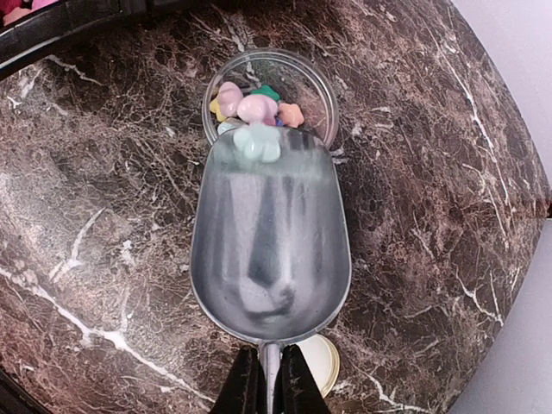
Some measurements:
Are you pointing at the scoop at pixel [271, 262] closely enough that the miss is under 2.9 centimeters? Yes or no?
Yes
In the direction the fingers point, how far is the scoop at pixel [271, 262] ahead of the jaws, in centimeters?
Approx. 3.2 centimeters
